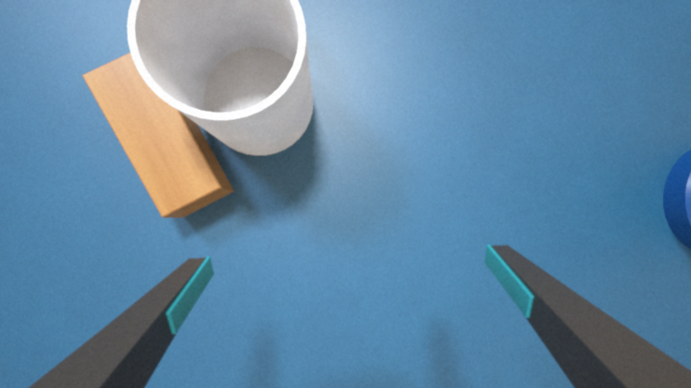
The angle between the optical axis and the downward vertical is 5 deg.
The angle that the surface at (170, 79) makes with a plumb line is 0 deg.
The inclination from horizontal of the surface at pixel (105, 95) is 0 deg.
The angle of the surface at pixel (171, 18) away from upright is 0 deg.
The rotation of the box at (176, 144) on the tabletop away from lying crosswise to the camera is 62 deg.
